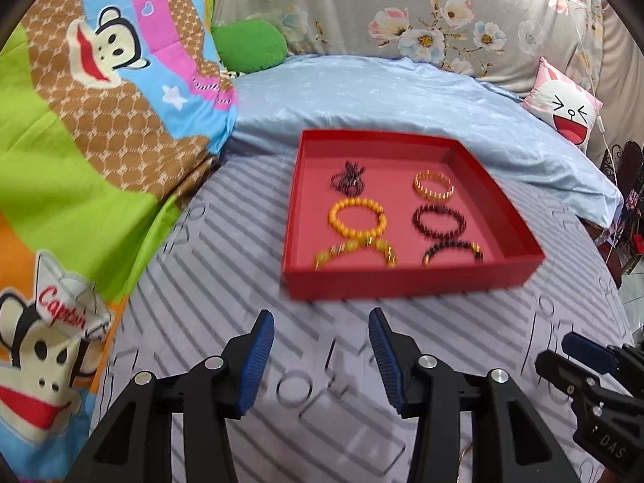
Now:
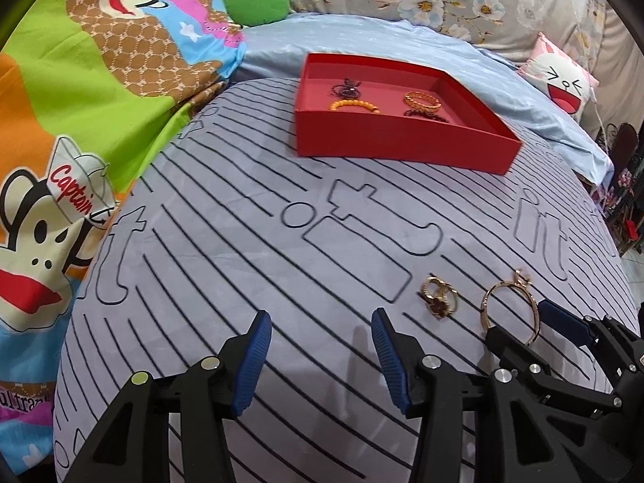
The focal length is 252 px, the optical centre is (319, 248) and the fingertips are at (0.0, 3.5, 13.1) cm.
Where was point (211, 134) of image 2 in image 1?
[196, 258]
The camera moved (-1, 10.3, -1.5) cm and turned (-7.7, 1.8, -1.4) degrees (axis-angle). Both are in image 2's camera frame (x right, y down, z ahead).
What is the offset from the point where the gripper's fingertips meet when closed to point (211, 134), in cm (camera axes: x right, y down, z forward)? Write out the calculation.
Match in image 1: (196, 258)
Lens distortion: too large to triangulate
Depth: about 24.9 cm
Right of the camera: about -12.4 cm
Down from the camera: about -13.0 cm
From the fingertips = (right, down, depth) - fingertips = (-12.4, -13.0, 24.9) - (0.0, 3.5, 13.1) = (-12.4, -16.5, 11.8) cm
Is that point where the fingertips would close? no
